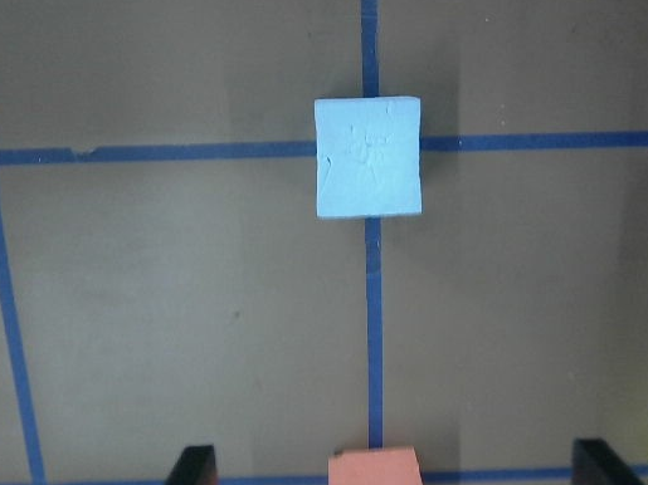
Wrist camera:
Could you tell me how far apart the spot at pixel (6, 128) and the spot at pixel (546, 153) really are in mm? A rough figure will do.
339 mm
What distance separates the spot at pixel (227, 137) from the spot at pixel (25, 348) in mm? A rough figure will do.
203 mm
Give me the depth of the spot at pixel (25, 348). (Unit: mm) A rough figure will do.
408 mm
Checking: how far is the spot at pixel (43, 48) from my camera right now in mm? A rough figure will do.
359 mm
